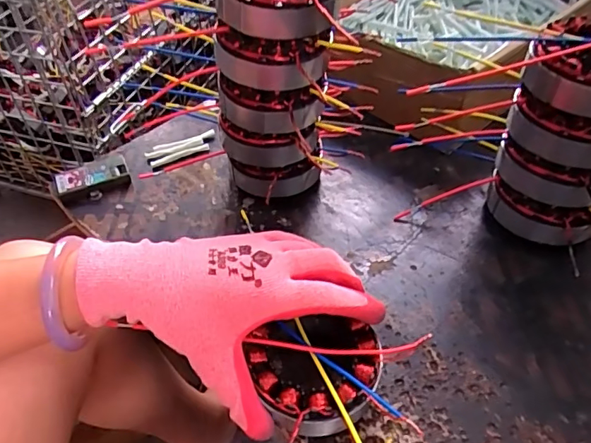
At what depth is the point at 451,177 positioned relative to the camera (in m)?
0.479

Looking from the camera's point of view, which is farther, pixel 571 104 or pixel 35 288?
pixel 571 104

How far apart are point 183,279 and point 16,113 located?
926 mm

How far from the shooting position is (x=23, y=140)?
3.458 ft

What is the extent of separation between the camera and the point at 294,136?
0.397 m

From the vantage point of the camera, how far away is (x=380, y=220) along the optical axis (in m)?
0.439

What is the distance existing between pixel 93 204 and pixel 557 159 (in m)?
0.388

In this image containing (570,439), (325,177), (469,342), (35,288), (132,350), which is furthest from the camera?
(325,177)

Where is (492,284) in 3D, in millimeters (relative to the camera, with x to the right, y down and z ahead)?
(152, 49, 391)

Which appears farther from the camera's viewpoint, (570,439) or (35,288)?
(570,439)

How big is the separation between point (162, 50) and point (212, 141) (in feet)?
2.124

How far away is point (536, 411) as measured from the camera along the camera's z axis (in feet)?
1.063

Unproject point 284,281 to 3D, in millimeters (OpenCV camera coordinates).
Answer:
(-7, 36, 297)

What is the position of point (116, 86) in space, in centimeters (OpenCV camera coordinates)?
(-35.7, -27.0, 97.3)

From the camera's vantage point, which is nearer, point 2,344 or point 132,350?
point 2,344

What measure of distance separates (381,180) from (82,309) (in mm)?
297

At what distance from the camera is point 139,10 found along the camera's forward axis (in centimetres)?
136.1

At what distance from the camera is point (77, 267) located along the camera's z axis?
276 mm

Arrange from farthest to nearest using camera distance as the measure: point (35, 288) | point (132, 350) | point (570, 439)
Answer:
point (132, 350), point (570, 439), point (35, 288)

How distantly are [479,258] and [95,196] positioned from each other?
34.5 cm

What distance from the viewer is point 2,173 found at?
1155mm

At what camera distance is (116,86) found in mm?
972

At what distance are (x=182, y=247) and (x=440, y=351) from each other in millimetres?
194
